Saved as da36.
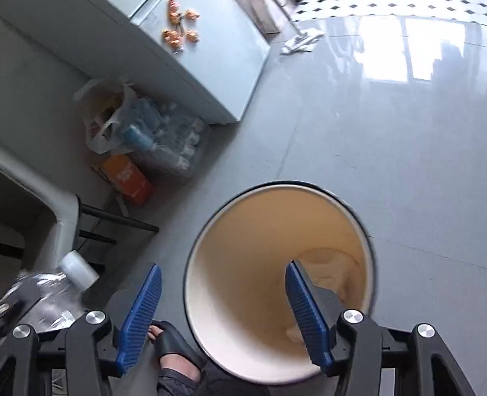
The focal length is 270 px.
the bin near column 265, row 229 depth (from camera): 15.2 inches
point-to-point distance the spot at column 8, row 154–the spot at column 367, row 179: 39.6 inches
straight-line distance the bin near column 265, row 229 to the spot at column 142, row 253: 31.3 inches
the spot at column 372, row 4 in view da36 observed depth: 35.4 inches
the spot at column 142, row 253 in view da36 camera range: 40.2 inches
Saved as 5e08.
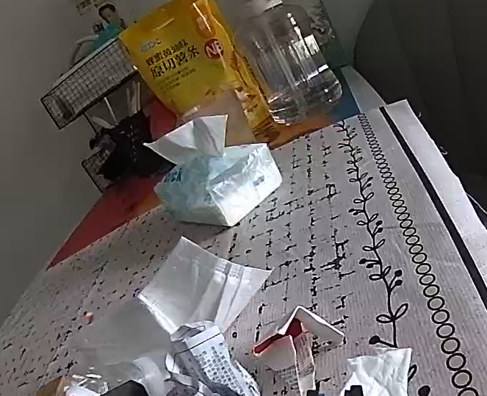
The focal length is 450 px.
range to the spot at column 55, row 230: 50.7 inches
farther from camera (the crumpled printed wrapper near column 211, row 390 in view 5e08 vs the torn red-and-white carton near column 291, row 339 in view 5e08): the torn red-and-white carton
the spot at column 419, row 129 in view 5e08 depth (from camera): 18.9 inches
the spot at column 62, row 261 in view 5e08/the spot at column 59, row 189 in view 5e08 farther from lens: the spot at column 59, row 189 in view 5e08
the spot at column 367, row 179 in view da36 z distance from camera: 26.7 inches
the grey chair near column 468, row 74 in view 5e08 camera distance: 30.5 inches
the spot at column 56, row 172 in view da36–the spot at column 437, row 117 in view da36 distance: 56.6 inches
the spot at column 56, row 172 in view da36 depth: 37.2 inches
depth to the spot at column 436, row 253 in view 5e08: 10.8 inches
